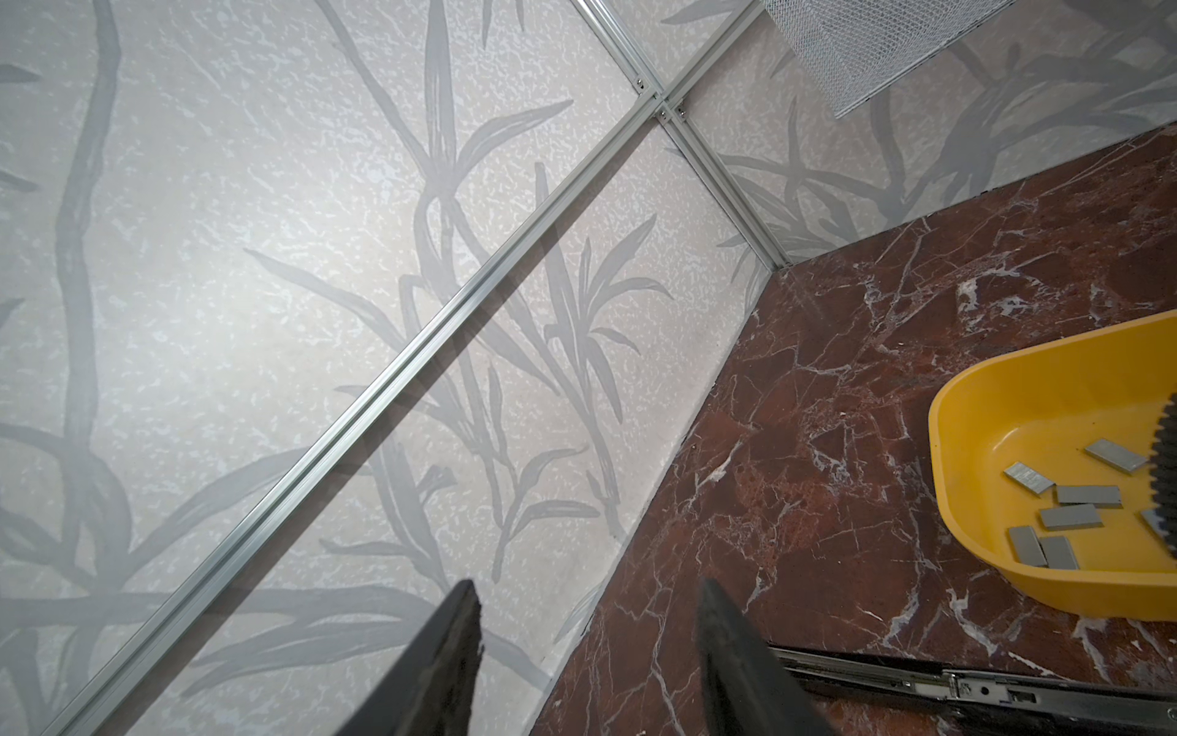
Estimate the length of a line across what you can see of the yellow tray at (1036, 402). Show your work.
Physical size: about 16.7 cm
Opposite edges: (1053, 342), (1053, 606)
Size in pixels = 606 - 342 = 264 px
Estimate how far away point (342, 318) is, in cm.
50.2
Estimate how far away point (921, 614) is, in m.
0.303
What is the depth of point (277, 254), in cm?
47.7
